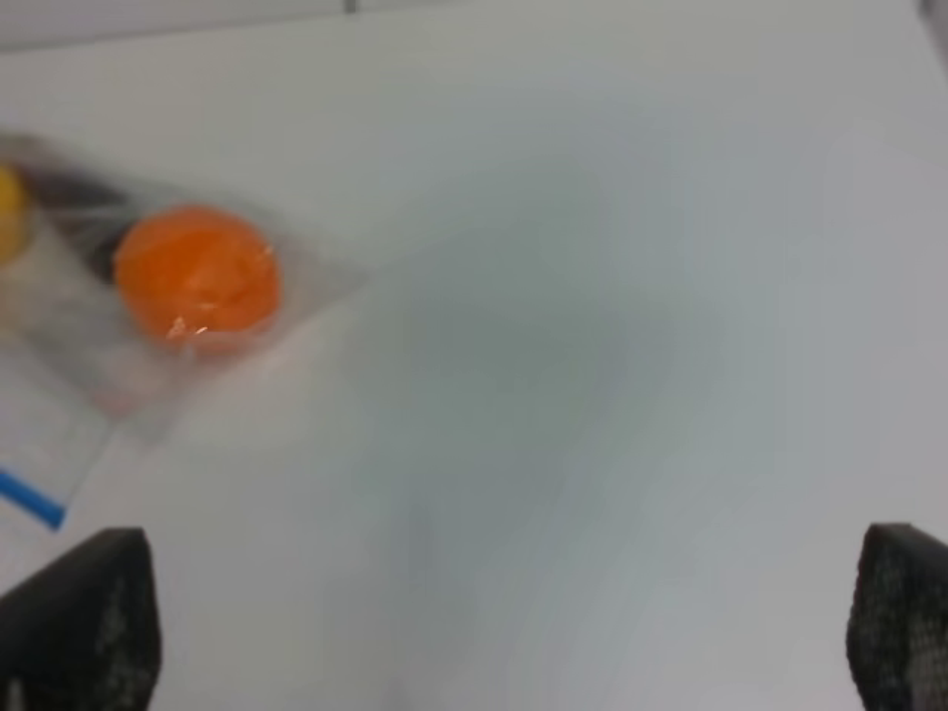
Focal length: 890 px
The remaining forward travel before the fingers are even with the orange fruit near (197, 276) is 315 mm.
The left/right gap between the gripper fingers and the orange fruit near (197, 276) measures 135 mm left.
